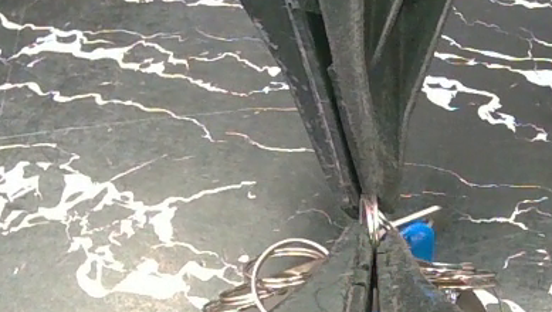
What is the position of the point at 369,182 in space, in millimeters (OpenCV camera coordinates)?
(24, 7, 151)

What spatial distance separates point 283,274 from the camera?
0.274 metres

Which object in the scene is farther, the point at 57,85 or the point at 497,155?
the point at 57,85

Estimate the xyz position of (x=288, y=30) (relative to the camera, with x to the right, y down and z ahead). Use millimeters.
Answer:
(4, -30, 150)

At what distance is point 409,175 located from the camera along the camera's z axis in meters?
0.306

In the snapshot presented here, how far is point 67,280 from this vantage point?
294 mm

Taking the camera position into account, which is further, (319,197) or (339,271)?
(319,197)

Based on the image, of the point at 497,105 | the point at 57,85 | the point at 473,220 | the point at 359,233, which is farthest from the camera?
the point at 57,85

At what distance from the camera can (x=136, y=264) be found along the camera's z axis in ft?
0.964

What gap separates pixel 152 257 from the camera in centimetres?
29.5

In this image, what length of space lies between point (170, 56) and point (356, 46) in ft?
0.827

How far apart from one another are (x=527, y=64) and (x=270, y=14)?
0.803 ft

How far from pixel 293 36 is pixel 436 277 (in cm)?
16.0

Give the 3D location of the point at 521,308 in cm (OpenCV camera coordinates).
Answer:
(10.7, 6.7, 25.3)

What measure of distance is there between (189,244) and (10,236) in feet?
0.281

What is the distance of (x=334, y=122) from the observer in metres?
0.151

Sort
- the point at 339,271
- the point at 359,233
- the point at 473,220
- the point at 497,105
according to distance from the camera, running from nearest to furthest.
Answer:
the point at 339,271
the point at 359,233
the point at 473,220
the point at 497,105

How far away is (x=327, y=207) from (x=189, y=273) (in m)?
0.070

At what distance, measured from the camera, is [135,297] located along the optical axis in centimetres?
28.3

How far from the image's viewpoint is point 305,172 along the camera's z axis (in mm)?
315

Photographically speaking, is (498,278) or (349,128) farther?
(498,278)

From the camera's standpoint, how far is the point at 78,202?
32.1 cm

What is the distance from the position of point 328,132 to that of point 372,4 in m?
0.037
